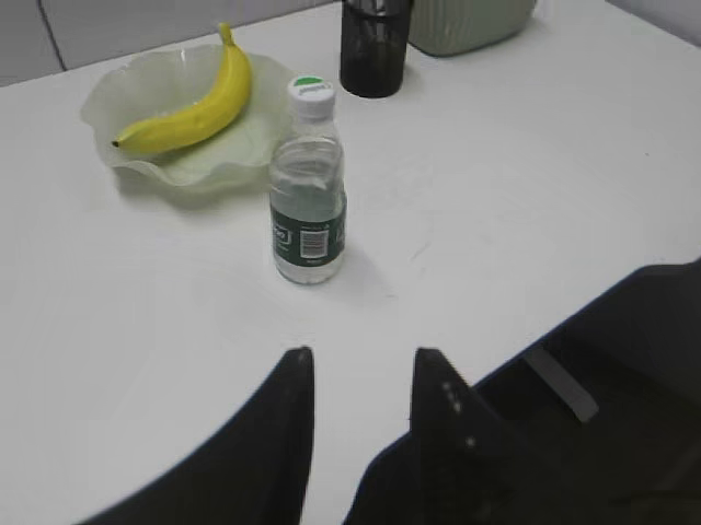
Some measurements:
Question: Let me know the depth of the banana at (202,120).
Answer: 0.544 m

Question: How much further from the camera does the point at (638,422) appear to be than the point at (400,90)?
Answer: 0.518 m

Question: Next, the distance between the point at (400,90) and the plate at (104,104).
Answer: 0.332 m

Question: please estimate depth for the point at (363,331)
Answer: 0.420 m

Question: I'd like to know which is nearer the camera: the point at (623,102) or the plate at (104,104).
Answer: The plate at (104,104)

Question: From this vantage point, how far off is the point at (516,488)?
Answer: 0.068 m

Question: How far away from the viewer does the point at (436,254) sit?
Answer: 0.480 m

